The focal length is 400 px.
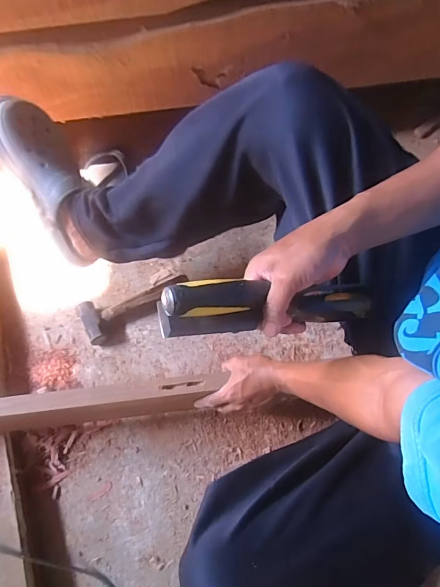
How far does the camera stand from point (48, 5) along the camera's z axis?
77.6cm

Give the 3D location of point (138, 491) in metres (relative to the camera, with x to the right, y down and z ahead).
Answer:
(-0.147, 0.363, 0.681)

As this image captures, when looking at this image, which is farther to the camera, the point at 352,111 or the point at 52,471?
the point at 52,471

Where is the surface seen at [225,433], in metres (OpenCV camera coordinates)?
(0.013, 0.272, 0.723)

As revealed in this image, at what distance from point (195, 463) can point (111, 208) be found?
1.495 feet

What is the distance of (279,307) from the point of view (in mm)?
382

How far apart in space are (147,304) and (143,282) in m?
0.078

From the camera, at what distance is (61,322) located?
2.835ft

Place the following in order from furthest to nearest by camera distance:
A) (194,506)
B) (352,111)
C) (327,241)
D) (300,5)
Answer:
(300,5) > (194,506) > (352,111) > (327,241)

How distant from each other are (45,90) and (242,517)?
0.887 meters

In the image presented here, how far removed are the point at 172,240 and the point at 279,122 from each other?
0.266 meters

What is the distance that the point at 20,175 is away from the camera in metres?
0.704

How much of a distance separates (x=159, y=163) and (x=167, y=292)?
11.08 inches

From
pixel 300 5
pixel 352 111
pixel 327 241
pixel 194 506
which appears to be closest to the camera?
pixel 327 241

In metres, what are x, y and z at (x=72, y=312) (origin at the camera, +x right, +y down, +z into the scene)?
(-0.311, 0.052, 0.878)

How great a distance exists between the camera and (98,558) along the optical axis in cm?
62.7

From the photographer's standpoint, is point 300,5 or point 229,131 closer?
point 229,131

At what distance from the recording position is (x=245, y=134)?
1.582 ft

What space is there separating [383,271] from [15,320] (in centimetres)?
73.9

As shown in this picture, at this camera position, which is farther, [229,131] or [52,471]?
[52,471]

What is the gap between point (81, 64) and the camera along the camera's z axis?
2.827 feet

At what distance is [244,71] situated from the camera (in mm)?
890

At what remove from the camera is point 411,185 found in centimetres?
38.8
